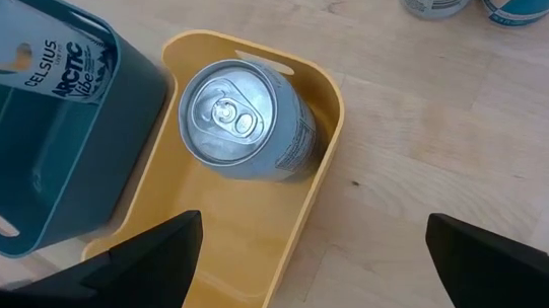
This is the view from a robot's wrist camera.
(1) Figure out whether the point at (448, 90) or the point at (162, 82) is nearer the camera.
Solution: the point at (448, 90)
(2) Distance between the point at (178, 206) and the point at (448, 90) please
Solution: about 249 mm
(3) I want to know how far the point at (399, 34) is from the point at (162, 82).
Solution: about 218 mm
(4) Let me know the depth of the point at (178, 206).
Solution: about 305 mm
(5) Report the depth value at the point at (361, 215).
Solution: about 260 mm
